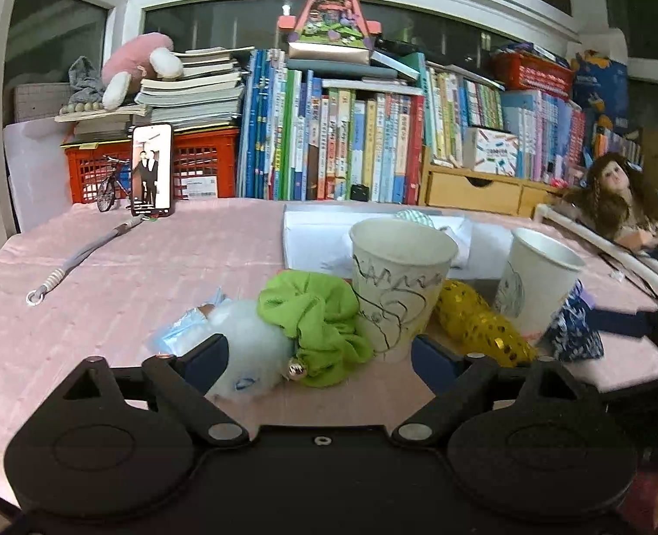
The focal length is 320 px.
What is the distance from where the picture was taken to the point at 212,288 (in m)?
0.302

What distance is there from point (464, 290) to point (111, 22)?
37.60 inches

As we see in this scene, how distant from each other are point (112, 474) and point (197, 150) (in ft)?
1.919

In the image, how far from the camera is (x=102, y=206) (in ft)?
1.690

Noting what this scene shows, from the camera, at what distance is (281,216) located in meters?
0.509

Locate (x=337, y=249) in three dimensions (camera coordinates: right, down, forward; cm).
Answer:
(1.0, -2.3, 40.5)

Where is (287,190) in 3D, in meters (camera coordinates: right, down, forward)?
(-0.083, -0.153, 0.629)

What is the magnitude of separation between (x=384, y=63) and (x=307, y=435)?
657 millimetres

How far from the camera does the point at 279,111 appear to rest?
0.546 meters

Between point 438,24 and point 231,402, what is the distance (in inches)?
39.11

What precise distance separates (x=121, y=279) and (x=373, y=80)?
55.7 centimetres

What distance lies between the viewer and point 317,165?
620mm

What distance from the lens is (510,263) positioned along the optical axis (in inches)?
9.22

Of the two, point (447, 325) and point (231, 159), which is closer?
point (447, 325)

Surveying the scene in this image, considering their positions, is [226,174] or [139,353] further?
[226,174]

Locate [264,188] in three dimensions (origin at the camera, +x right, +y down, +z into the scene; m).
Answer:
(-0.123, -0.151, 0.599)

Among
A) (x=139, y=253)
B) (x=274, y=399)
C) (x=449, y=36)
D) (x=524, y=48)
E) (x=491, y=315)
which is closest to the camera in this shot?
(x=274, y=399)

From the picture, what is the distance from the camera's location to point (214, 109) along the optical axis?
492 mm

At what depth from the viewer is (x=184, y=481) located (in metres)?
0.044

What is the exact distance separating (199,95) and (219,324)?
0.467 metres

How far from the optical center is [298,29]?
1.768 feet

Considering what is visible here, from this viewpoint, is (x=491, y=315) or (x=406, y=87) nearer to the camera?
(x=491, y=315)

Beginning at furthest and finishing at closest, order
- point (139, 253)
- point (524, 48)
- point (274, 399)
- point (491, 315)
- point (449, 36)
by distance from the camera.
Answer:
point (449, 36) → point (524, 48) → point (139, 253) → point (491, 315) → point (274, 399)
